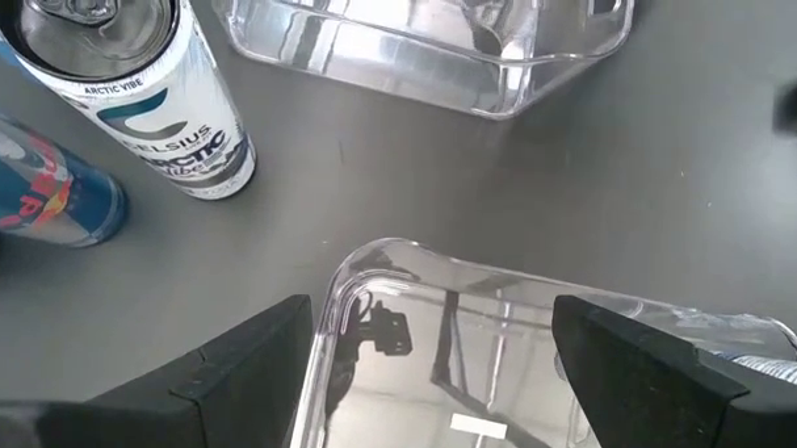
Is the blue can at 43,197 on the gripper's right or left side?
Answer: left
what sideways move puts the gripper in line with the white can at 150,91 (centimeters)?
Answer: 9.8 left
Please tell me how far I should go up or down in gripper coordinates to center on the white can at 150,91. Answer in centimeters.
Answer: 5.4 up
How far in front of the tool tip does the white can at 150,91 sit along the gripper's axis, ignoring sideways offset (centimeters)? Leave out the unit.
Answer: 6.0
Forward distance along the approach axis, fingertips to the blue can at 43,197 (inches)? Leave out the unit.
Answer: 3.9
